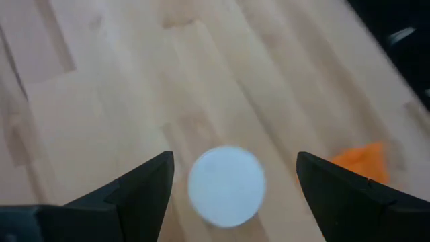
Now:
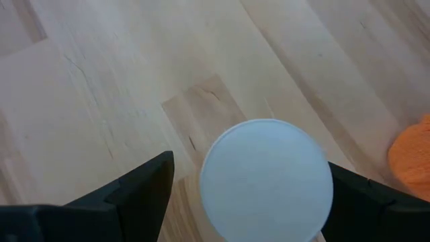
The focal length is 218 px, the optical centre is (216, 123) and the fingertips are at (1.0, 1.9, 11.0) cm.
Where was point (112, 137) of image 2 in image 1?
[122, 150]
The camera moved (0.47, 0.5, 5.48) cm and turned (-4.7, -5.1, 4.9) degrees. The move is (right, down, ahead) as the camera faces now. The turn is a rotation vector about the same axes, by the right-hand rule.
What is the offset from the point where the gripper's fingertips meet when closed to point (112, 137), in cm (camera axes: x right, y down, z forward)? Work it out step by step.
Same point in image 1: (122, 150)
Lens distortion: small
Without the rotation = (122, 150) rotated by (4.7, 5.1, -4.9) degrees = (147, 138)
Parallax in x = 147 − 112 = 35 px
Pixels from centre = 147 − 216 = -69 px
Depth = (focal length × move right − pixels from centre × move ahead) ÷ parallax = (218 × 0.47 − (-69) × 5.48) ÷ 35 = (102.46 − (-378.12)) ÷ 35 = 480.58 ÷ 35 = 13.7 cm
Right of the camera = (x − centre x) × depth ÷ focal length = (112 − 216) × 13.7 ÷ 218 = -6.5 cm
Down from the camera = (y − centre y) × depth ÷ focal length = (137 − 123) × 13.7 ÷ 218 = 0.9 cm
From the fingertips = (right, down, depth) − fingertips = (-6.5, 0.9, 13.7) − (1.0, 1.9, 11.0) = (-7.5, -1.0, 2.7) cm
Between the fingers? no
